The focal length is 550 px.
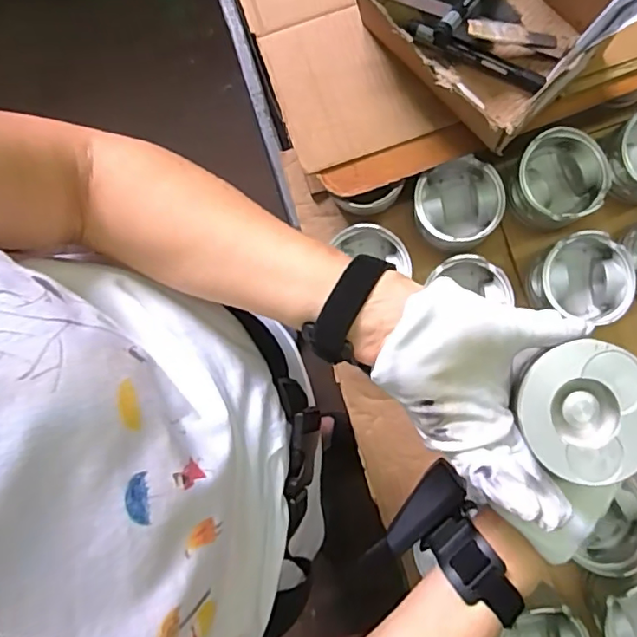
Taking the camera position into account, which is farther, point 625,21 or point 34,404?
point 625,21

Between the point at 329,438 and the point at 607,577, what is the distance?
0.744 m

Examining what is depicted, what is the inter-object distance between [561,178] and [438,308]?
13.92 inches

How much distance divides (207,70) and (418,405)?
123.2 cm

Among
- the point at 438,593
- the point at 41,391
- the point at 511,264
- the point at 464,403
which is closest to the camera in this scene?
the point at 41,391

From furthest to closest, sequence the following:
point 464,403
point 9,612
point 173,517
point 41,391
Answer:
point 464,403 > point 173,517 > point 41,391 > point 9,612

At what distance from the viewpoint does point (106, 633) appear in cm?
22.2

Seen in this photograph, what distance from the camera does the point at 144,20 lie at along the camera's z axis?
1.398 m

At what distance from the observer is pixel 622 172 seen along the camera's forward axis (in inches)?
20.94

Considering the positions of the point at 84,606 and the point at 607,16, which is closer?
the point at 84,606

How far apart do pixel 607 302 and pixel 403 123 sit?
28.0 cm

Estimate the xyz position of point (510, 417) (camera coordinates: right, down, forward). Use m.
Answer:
(0.131, 0.065, 0.365)

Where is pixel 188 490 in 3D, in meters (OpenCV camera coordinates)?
(-0.054, 0.073, 0.264)

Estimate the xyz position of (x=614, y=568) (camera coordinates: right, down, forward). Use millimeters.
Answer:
(280, 232, 514)

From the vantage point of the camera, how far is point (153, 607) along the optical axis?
23.7cm

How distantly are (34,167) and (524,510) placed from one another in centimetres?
32.3

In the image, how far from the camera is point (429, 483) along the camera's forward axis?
0.426 meters

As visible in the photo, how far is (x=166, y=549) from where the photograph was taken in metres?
0.248

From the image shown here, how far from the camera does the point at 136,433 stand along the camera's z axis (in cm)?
25.1

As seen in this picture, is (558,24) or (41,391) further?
(558,24)

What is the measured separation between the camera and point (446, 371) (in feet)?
1.091

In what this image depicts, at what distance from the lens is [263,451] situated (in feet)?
1.265

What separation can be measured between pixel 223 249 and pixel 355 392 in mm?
337
